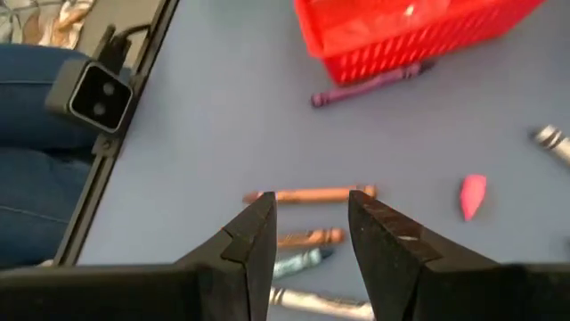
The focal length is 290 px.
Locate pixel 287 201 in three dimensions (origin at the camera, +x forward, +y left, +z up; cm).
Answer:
(19.8, -0.2, -2.9)

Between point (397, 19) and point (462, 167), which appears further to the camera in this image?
point (397, 19)

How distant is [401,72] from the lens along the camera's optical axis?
0.205 m

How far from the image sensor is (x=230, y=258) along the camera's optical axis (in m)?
0.061

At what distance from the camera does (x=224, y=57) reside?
0.832ft

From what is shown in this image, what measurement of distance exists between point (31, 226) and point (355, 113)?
1.623ft

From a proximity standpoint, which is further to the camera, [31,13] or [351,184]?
[31,13]

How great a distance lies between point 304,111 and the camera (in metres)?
0.221

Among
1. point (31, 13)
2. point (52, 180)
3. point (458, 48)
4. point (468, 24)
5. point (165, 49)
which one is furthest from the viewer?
point (31, 13)

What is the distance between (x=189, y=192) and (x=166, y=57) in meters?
0.134

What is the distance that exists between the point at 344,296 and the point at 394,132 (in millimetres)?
113

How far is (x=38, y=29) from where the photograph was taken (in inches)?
58.04

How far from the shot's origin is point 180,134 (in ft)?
0.787

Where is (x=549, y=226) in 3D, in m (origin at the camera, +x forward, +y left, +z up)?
(0.166, -0.153, -0.039)

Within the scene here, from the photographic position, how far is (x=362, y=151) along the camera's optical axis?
0.203 m

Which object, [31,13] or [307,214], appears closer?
[307,214]

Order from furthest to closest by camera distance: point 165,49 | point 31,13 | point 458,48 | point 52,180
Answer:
1. point 31,13
2. point 52,180
3. point 165,49
4. point 458,48

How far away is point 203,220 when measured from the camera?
0.697 ft

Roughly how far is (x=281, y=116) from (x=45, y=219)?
43.0 centimetres

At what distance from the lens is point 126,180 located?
23.8 centimetres

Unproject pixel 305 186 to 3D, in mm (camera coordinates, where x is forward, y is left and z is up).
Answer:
(203, -15, -19)

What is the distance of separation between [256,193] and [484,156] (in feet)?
0.502

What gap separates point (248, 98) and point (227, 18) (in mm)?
90
